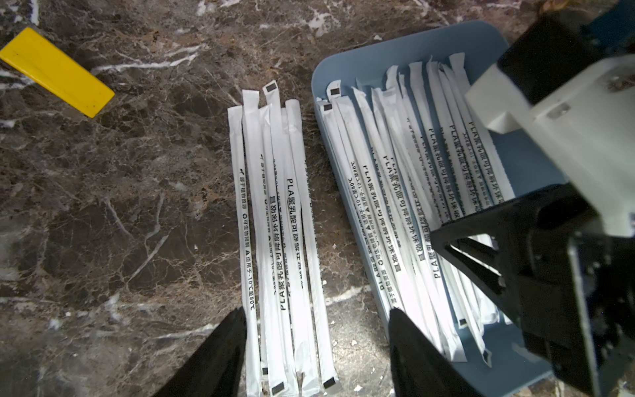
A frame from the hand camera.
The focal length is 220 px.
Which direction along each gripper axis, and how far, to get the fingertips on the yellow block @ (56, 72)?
left 202 millimeters, then up 89 millimeters, then forward 134 millimeters
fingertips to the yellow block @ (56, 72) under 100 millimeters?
no
